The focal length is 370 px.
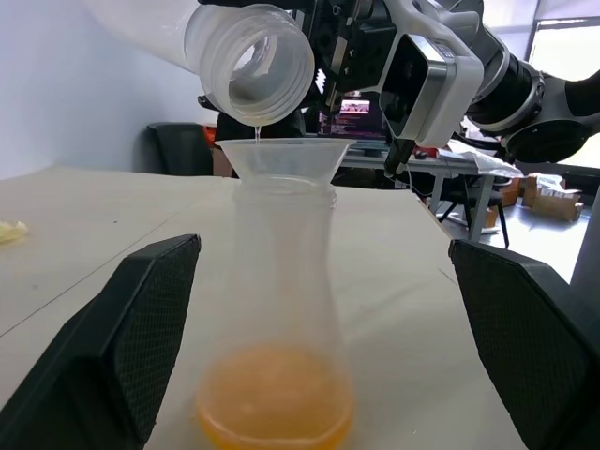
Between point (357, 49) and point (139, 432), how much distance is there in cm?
17.1

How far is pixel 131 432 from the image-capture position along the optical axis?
6.3cm

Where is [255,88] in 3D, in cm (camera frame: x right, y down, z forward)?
(-2.3, -7.0, 18.8)

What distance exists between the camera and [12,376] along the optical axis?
0.694 ft

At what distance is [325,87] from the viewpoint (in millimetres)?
198

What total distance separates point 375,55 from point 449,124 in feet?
0.159

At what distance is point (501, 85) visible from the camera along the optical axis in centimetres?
27.7

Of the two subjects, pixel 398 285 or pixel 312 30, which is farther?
pixel 398 285

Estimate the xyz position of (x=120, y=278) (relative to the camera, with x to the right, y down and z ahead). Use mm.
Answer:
(-34, 10, 69)

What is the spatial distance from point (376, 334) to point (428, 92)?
180 millimetres

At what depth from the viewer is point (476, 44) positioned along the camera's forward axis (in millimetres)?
252

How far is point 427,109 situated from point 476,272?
0.326ft

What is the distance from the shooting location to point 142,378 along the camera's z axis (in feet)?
0.211

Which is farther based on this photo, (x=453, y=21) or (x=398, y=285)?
(x=398, y=285)

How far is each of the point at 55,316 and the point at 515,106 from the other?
39.0 centimetres

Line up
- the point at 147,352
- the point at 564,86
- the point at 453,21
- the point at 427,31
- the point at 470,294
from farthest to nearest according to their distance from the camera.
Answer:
1. the point at 564,86
2. the point at 453,21
3. the point at 427,31
4. the point at 470,294
5. the point at 147,352

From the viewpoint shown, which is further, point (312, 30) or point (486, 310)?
point (312, 30)

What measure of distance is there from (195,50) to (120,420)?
6.50 inches

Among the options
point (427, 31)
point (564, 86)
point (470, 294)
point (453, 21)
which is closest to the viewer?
point (470, 294)

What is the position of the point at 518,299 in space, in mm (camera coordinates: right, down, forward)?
(42, 14, 71)

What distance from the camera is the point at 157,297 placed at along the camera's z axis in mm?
71

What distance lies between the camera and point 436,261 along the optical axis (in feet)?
1.375

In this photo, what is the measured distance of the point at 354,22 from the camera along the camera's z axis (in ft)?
0.557
